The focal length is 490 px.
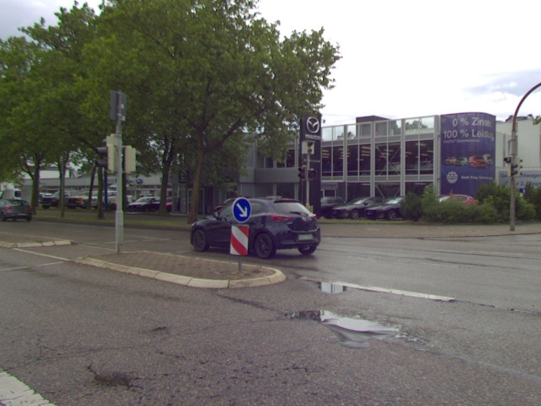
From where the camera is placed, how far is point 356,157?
44.2 m

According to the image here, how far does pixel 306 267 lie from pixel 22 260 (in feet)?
22.6

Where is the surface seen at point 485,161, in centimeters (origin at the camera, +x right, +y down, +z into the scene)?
(1370, -254, 2978)

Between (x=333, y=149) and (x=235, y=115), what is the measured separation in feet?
64.9

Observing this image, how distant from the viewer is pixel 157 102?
68.0 ft

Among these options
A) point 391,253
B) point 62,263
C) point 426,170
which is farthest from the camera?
point 426,170

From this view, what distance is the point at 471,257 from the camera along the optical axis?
480 inches

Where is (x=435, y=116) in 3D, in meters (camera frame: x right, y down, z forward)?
(10.88, -5.55, 31.24)

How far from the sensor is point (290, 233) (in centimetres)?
1109

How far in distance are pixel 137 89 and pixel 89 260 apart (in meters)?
13.0

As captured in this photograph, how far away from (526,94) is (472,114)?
10.6 metres

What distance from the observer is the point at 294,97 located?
23.3 metres

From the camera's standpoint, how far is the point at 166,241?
1832 cm

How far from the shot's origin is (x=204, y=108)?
949 inches

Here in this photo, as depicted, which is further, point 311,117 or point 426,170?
point 426,170

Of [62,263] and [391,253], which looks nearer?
[62,263]

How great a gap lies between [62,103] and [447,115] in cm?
2244

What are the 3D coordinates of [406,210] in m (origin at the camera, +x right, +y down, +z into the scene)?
(6.55, 0.35, 22.94)

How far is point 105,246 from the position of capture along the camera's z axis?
1609cm

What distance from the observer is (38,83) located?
31451 mm

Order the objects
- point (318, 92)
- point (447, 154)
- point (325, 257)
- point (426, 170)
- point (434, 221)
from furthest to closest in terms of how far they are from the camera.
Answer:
1. point (426, 170)
2. point (447, 154)
3. point (318, 92)
4. point (434, 221)
5. point (325, 257)

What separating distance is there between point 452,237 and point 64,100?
65.7 ft

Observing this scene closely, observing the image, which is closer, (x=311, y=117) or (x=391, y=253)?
(x=391, y=253)
